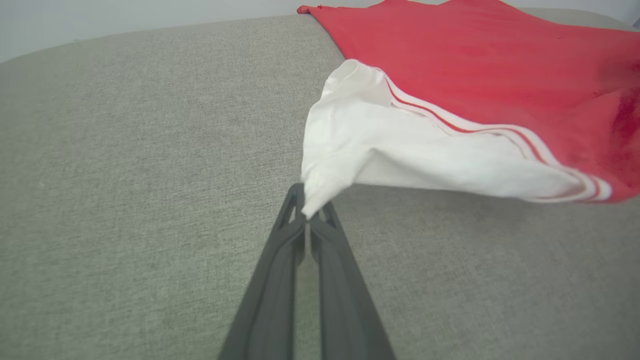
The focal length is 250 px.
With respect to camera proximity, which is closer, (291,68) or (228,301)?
(228,301)

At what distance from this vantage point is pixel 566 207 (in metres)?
0.16

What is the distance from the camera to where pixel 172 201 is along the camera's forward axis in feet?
0.48

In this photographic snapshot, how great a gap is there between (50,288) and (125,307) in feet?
0.15

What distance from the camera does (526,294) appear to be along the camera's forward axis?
5.05 inches

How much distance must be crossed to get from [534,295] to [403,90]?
17.4 cm

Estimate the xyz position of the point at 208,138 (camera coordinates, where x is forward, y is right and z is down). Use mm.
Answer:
(176, -80, -25)

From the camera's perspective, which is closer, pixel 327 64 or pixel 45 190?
pixel 45 190

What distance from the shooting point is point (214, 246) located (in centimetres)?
13.4

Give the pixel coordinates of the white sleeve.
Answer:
[380,145]

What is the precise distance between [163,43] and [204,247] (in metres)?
0.26

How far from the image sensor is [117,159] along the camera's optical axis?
166 millimetres

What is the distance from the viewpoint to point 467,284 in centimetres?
12.9

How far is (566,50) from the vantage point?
271 mm

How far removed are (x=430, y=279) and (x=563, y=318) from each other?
7.5cm

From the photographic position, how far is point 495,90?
0.23 meters

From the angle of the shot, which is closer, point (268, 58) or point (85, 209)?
point (85, 209)

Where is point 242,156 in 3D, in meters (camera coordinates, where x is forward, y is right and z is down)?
(0.167, -0.053, -0.012)
